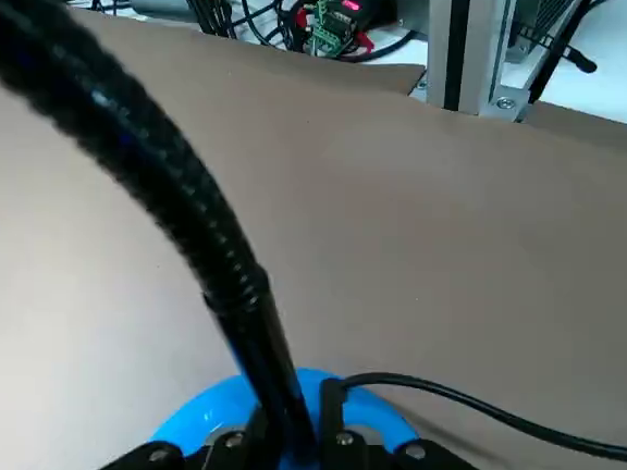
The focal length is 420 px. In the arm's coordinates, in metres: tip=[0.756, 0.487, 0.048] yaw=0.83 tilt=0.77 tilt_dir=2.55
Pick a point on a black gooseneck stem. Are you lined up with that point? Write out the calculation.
Black gooseneck stem: pixel (191, 227)
Where the gripper would land if it went straight down: (314, 416)
Error right in the image ≈ 0.008 m (measured parallel to the ground, though from here the point appears left of the landing spot)
Error up in the image ≈ -0.013 m (measured parallel to the ground, though from here the point appears above the landing spot)
Image right, in the arm's axes = (cos(yaw), sin(yaw)) = (cos(0.83), sin(0.83)) = (0.675, 0.738)
Image up, in the arm's axes = (-sin(yaw), cos(yaw)) = (-0.738, 0.675)
Move = error right × image right + error up × image up = 0.008 × (0.675, 0.738) + (-0.013) × (-0.738, 0.675) = (0.015, -0.003) m
New position = tip + move = (0.756, 0.487) + (0.015, -0.003) = (0.771, 0.484) m
Length of the move = √(0.015² + (-0.003)²) = 0.015 m
Lined up (within 0.02 m)? 0.015 < 0.02, so yes
